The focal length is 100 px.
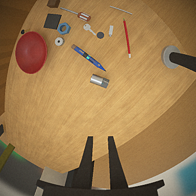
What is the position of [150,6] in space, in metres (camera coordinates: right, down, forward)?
(0.559, -0.979, 0.646)

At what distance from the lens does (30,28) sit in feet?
0.88

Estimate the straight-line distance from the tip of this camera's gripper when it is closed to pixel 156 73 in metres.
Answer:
0.35

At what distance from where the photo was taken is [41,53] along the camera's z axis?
317mm

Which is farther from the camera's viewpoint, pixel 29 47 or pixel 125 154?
pixel 125 154

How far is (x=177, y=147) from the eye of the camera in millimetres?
1722

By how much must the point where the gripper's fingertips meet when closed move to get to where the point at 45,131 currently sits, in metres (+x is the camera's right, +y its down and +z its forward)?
(-0.320, 0.160, 0.427)

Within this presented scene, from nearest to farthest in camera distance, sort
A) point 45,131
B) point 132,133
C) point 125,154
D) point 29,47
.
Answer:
1. point 29,47
2. point 132,133
3. point 45,131
4. point 125,154

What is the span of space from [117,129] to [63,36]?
46.8 centimetres

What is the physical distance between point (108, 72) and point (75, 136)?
0.39 meters

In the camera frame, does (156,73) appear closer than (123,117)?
Yes

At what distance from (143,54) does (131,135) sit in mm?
404

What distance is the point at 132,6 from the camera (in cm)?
22.2

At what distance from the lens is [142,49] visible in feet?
0.97

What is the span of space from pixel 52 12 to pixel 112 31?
231 mm

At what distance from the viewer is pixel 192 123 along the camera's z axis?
135.1cm

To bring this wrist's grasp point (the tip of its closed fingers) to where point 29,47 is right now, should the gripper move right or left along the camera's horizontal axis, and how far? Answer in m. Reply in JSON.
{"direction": "left", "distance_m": 0.279}

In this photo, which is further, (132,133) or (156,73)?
(132,133)

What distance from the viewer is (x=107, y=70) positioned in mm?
341

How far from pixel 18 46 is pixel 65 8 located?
0.23 meters

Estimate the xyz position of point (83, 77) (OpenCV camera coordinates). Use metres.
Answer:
(-0.051, -0.076, 0.359)

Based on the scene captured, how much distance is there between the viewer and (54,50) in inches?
12.38

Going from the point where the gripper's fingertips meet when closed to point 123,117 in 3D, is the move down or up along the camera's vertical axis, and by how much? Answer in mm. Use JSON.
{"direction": "down", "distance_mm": 43}

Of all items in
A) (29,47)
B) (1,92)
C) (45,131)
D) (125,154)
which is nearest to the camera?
(29,47)

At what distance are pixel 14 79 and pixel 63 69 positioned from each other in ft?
0.97

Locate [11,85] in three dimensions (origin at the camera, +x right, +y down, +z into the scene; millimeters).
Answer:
(-464, -67, 395)

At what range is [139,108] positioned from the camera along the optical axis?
0.41 meters
